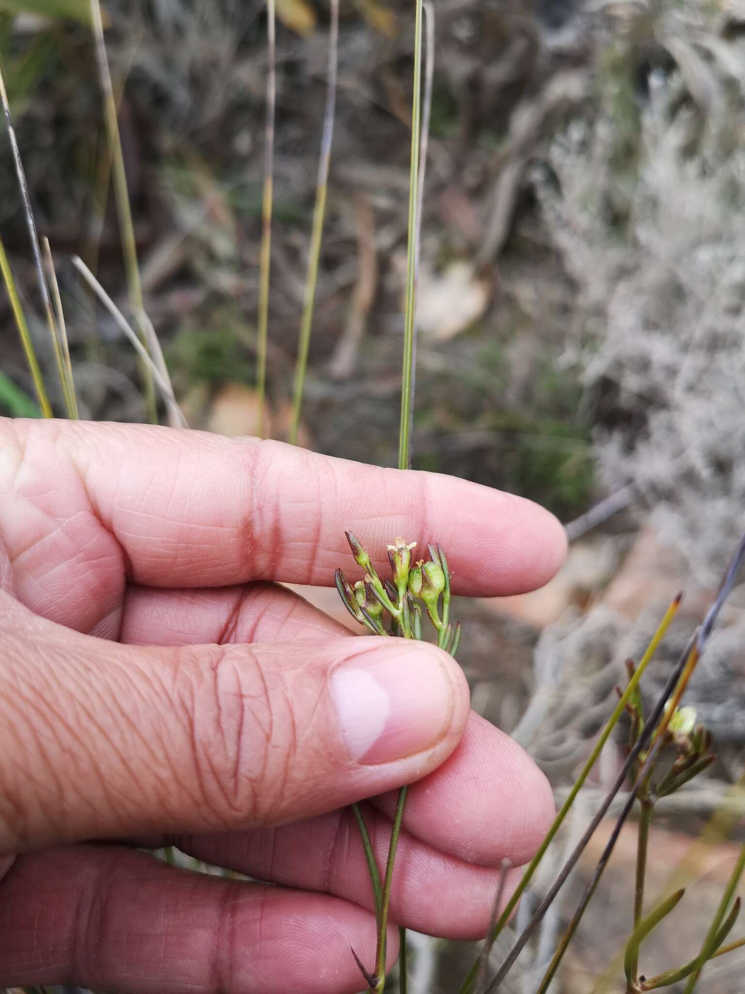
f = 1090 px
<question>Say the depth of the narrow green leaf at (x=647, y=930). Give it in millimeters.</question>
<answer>It's about 132 millimeters away.</answer>
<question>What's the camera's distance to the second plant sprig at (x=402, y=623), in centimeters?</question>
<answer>Estimated at 15.5 centimeters.</answer>
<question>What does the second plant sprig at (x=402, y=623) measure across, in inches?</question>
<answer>0.6 inches</answer>
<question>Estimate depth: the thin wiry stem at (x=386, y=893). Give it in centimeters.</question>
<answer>Somewhere near 14.5 centimeters.</answer>
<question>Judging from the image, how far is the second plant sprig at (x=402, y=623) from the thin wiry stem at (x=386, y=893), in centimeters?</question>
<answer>Around 3.6 centimeters.</answer>
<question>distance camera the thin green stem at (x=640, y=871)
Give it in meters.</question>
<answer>About 0.146 meters from the camera.</answer>
